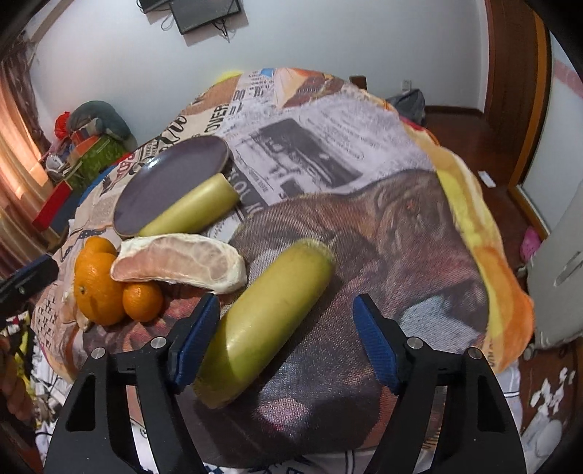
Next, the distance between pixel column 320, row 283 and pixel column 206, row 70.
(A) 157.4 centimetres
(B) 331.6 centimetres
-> A
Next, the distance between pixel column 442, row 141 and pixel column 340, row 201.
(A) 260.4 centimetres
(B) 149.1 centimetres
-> B
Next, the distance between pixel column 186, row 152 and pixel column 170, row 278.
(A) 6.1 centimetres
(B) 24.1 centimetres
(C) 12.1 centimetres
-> B
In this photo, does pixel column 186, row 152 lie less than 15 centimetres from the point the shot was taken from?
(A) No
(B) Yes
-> A
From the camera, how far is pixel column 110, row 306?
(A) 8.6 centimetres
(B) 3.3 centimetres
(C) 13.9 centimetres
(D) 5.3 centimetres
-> C
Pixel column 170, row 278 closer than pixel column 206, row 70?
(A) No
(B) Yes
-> B
